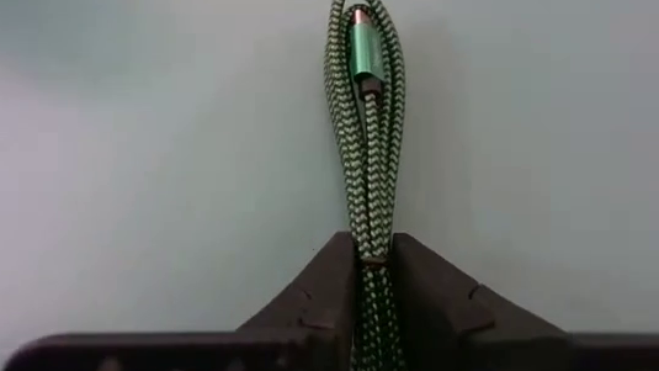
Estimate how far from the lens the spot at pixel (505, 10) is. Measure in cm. Close to 14.5 cm.
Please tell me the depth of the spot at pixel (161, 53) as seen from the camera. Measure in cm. 14.8 cm, roughly.
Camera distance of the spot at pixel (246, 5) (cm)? The camera is 15.5 cm from the spot at pixel (246, 5).
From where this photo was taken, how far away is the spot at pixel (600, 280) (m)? About 0.117 m from the camera.
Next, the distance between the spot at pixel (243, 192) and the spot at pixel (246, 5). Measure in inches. Around 3.0 in, point to point.
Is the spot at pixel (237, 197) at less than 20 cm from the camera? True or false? True.
